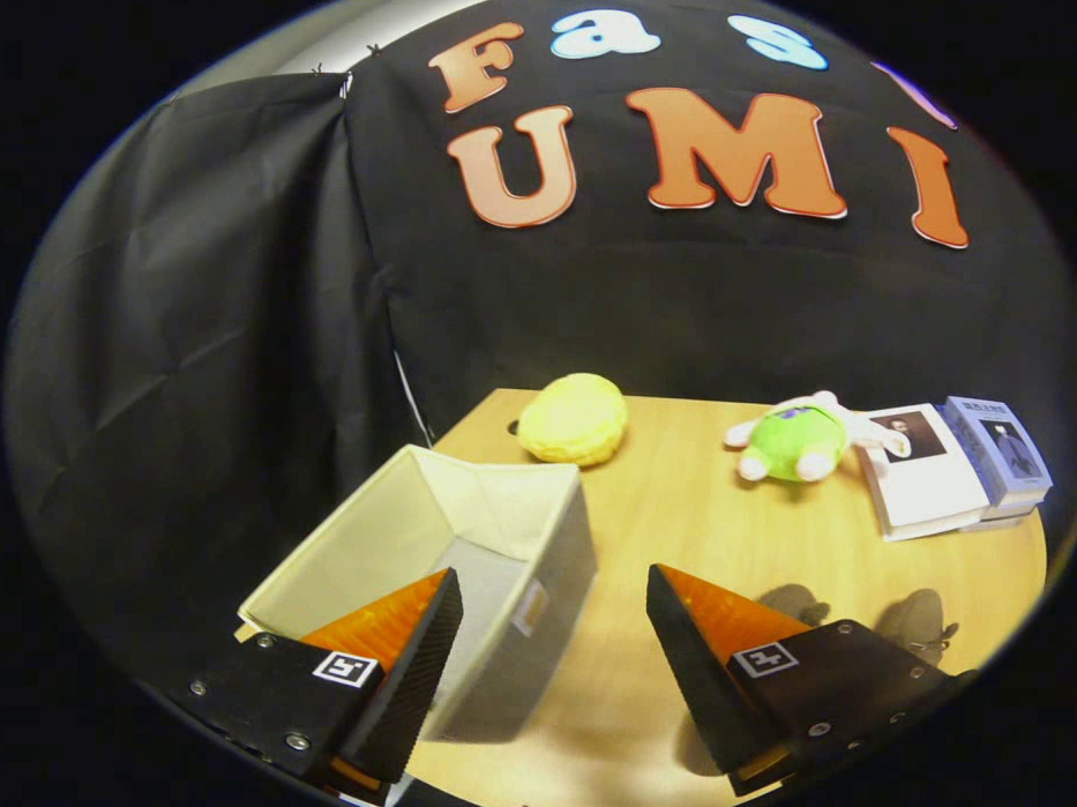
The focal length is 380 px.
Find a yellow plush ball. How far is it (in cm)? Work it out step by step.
Position in the image: (573, 417)
Edges: (521, 410), (627, 427)
Size in the image = sqrt((627 - 521)**2 + (427 - 410)**2) = 107 px
Real size ~ 14.8 cm
Distance = focal length * real size / size in the image = 380 * 14.8 / 107 = 52.6 cm
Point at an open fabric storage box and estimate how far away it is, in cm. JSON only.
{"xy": [492, 540], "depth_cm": 37.7}
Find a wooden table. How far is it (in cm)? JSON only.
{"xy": [702, 530], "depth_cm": 38.6}
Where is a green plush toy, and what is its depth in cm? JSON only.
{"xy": [798, 440], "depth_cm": 35.5}
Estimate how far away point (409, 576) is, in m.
0.34
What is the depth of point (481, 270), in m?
0.77
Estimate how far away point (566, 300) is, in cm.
72.7
